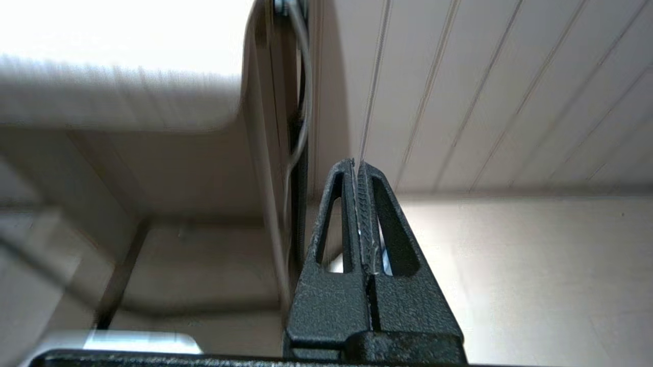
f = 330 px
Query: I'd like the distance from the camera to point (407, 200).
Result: approx. 919 mm
